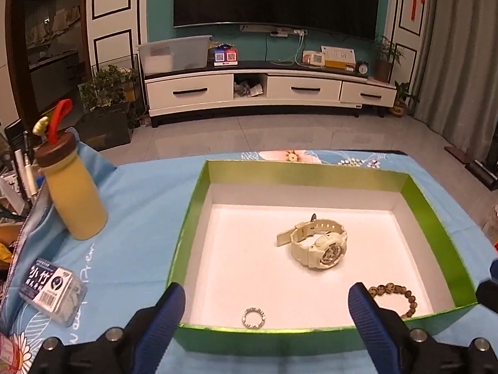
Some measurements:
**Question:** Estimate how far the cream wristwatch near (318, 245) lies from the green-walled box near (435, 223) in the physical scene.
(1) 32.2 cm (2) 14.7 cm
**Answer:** 2

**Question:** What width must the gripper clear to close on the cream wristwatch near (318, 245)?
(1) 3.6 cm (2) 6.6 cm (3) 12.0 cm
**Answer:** 2

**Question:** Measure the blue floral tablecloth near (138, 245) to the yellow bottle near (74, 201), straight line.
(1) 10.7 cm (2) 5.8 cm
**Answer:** 1

